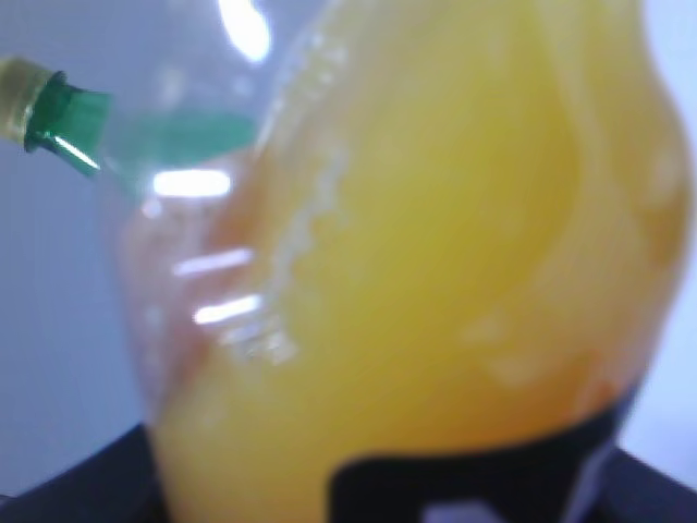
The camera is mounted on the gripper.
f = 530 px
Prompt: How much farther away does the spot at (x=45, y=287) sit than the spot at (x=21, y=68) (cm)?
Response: 14.9 cm

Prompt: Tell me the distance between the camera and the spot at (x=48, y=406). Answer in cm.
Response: 33.3 cm

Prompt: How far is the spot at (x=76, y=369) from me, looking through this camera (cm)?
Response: 33.6 cm

